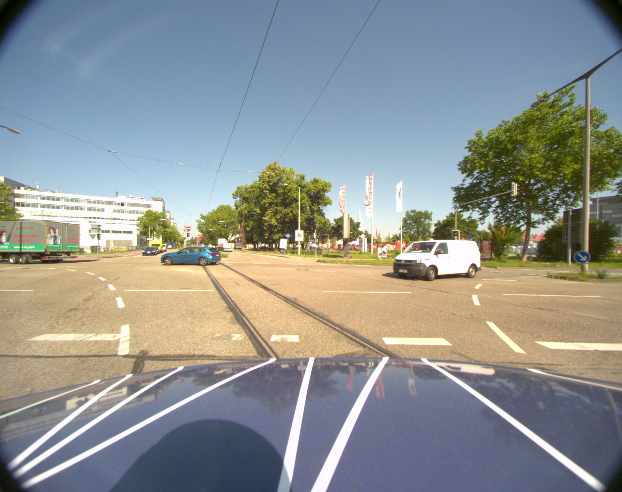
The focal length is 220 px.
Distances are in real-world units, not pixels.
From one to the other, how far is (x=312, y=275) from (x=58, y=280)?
12086 mm

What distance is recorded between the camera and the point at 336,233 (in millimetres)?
50422

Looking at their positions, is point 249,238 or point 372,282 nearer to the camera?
point 372,282

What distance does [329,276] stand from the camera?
12373 millimetres

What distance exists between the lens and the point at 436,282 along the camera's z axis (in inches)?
399

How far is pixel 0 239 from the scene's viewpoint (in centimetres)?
1892

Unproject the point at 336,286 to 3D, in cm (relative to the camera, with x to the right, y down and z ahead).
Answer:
(105, 167, 954)

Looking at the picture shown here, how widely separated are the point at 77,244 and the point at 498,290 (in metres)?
32.1

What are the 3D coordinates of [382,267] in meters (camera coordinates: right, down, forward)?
(6.10, 1.61, 18.98)

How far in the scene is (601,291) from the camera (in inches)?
358

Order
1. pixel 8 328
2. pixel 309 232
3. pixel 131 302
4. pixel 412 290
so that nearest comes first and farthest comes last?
pixel 8 328
pixel 131 302
pixel 412 290
pixel 309 232

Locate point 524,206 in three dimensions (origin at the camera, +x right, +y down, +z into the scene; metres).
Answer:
(20.45, -4.06, 21.02)

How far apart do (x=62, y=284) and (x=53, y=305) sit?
4.54 meters

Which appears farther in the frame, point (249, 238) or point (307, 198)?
point (249, 238)

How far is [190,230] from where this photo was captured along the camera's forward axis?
26700 mm

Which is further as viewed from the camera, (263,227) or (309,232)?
(263,227)

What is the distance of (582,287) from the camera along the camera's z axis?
394 inches

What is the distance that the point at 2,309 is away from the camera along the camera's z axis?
5744 mm

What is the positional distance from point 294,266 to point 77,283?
12075mm

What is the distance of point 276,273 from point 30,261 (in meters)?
22.9

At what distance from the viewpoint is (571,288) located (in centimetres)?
966

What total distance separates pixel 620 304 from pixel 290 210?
154 feet

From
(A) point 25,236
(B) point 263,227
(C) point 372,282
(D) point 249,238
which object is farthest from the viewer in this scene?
(D) point 249,238
